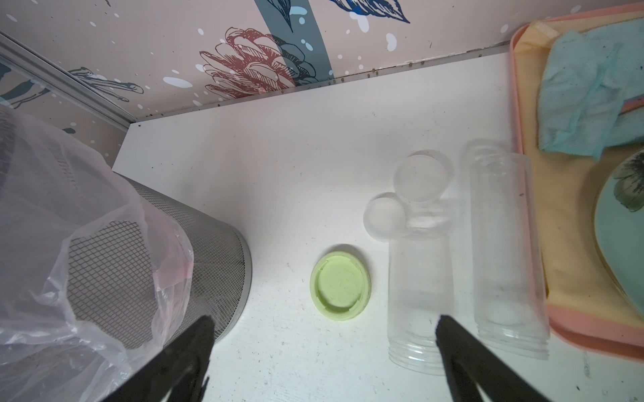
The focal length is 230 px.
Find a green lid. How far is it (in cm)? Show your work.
Position in the image: (340, 282)
Edge pixels: (310, 287), (371, 284)
Apparent span = sqrt((371 - 310)^2 + (287 - 284)^2) = 61 px
Physical span ≈ 8.0 cm
Distance = focal length * physical span / apparent span = 230 * 8.0 / 61 = 30.2 cm
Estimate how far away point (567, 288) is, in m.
0.213
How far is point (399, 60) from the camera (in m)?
0.408
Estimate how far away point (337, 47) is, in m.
0.408
